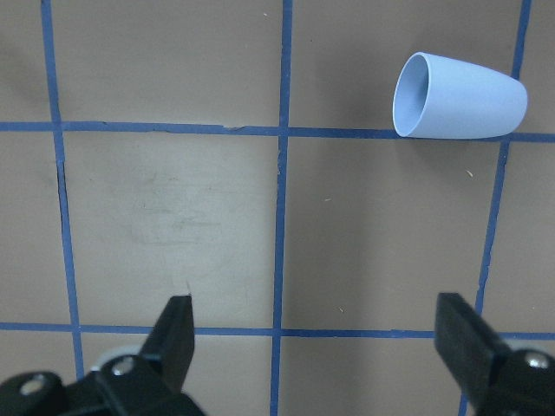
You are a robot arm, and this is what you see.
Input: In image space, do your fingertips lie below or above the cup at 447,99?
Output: Below
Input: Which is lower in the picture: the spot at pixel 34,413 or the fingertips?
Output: The spot at pixel 34,413
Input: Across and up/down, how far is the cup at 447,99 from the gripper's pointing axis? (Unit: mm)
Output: Right 124 millimetres and up 89 millimetres
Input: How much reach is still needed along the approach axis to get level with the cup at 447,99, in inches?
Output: 8.4 inches
